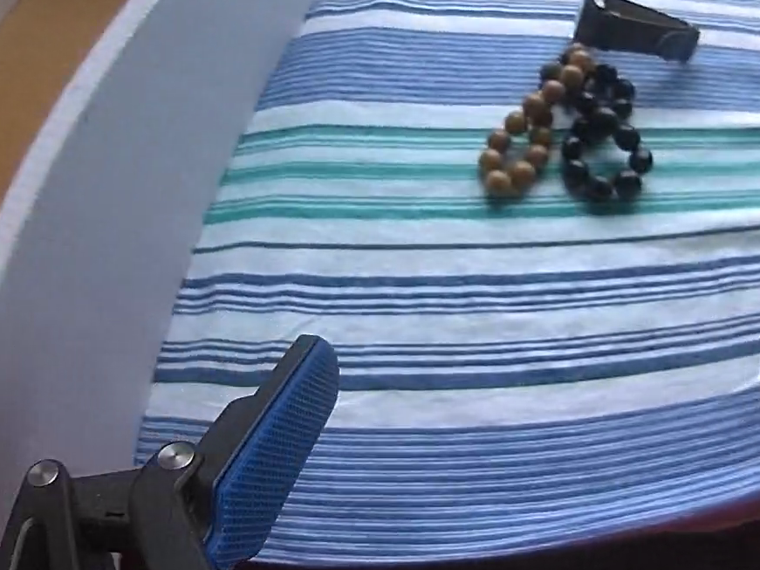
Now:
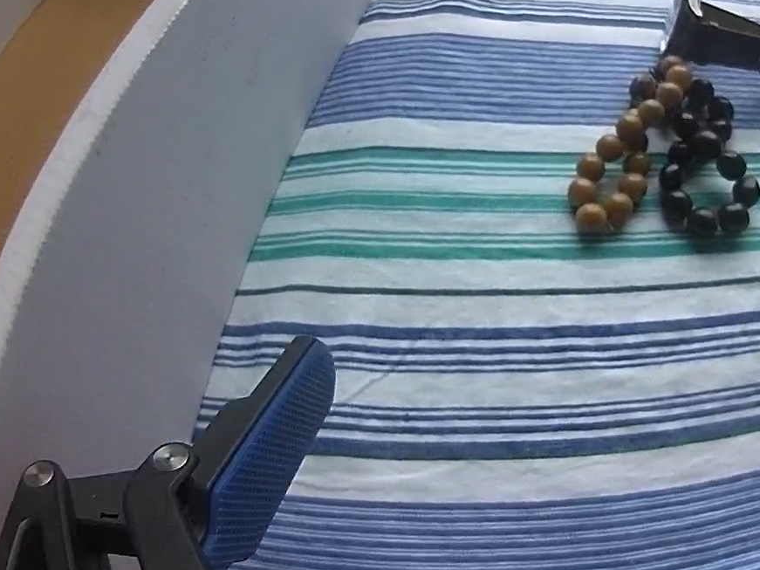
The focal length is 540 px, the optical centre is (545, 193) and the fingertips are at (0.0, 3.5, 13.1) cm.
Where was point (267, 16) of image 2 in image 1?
[222, 15]
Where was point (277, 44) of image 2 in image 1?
[231, 38]
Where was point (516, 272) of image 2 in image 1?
[432, 230]
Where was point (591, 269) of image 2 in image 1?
[497, 227]
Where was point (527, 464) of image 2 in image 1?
[438, 394]
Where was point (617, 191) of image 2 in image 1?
[521, 160]
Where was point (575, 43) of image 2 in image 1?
[496, 34]
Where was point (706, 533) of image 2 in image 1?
[602, 463]
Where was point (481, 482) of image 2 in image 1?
[397, 410]
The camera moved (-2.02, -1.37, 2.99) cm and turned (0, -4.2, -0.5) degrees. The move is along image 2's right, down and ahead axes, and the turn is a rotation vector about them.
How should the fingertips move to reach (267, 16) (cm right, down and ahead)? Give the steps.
Same point in image 1: (222, 15)
Lens distortion: too large to triangulate
Depth by eye ≈ 16.6 cm
Right of the camera ≈ -9.9 cm
Down from the camera ≈ -6.3 cm
From the fingertips = (right, down, depth) - fingertips = (-9.9, -6.3, 16.6) - (0.0, 3.5, 13.1) = (-9.9, -9.8, 3.5) cm
Between the fingers? no
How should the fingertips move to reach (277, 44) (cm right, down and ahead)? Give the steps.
Same point in image 1: (231, 38)
Lens distortion: too large to triangulate
Depth by eye ≈ 17.8 cm
Right of the camera ≈ -10.0 cm
Down from the camera ≈ -5.6 cm
From the fingertips = (right, down, depth) - fingertips = (-10.0, -5.6, 17.8) - (0.0, 3.5, 13.1) = (-10.0, -9.1, 4.7) cm
Between the fingers? no
